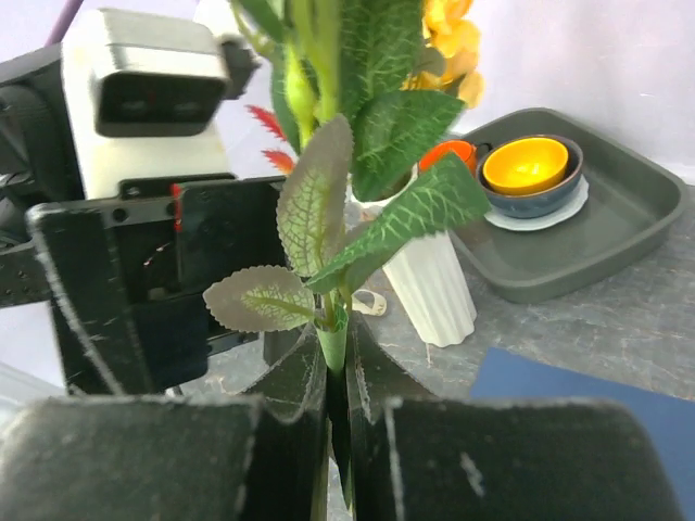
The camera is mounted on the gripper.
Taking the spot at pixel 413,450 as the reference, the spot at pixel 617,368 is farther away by 406 millimetres.
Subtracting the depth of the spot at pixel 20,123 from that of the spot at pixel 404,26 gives -77 millimetres.
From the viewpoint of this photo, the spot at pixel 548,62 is 629 millimetres away.
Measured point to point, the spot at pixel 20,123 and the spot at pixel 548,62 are 673 millimetres apart.
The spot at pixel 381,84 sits 114 millimetres from the camera.
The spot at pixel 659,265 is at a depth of 494 millimetres.
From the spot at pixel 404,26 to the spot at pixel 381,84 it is 15 millimetres.
